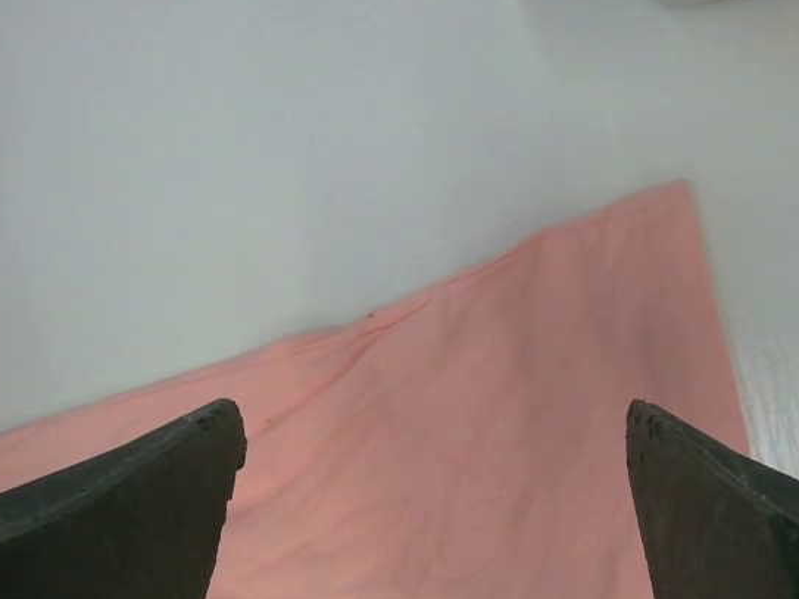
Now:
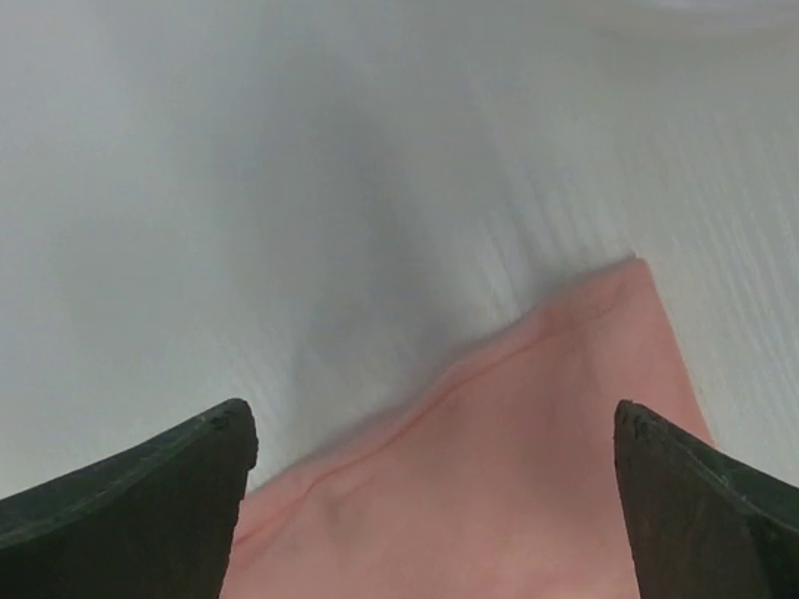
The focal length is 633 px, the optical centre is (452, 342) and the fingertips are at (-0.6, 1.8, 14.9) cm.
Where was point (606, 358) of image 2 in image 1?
[636, 261]
